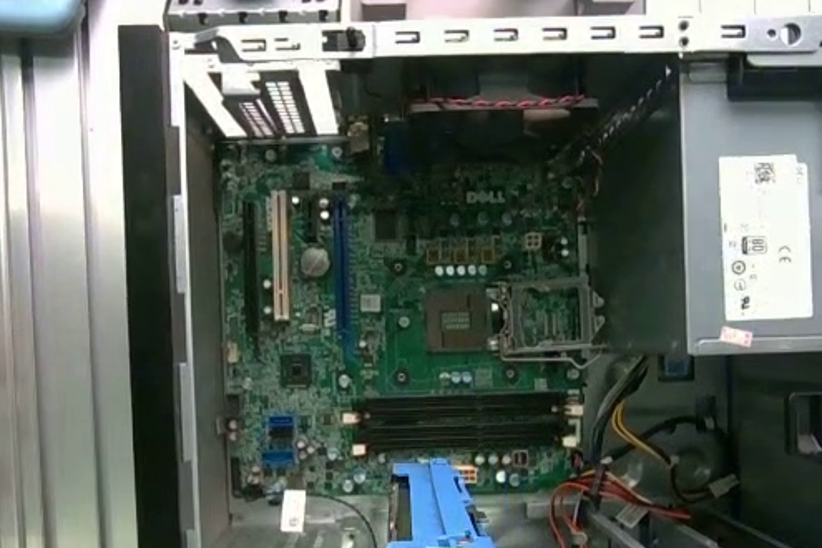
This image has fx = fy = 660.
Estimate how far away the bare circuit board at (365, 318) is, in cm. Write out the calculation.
Actual size ≈ 24.3 cm
Edges: (225, 321), (593, 314)
Size in the image = sqrt((593 - 225)^2 + (321 - 314)^2) = 368 px
Distance from the camera = focal length * actual size / size in the image = 660 * 24.3 / 368 = 43.6 cm
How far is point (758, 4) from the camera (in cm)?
47.0
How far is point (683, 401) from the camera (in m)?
0.46
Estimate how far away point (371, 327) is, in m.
0.45
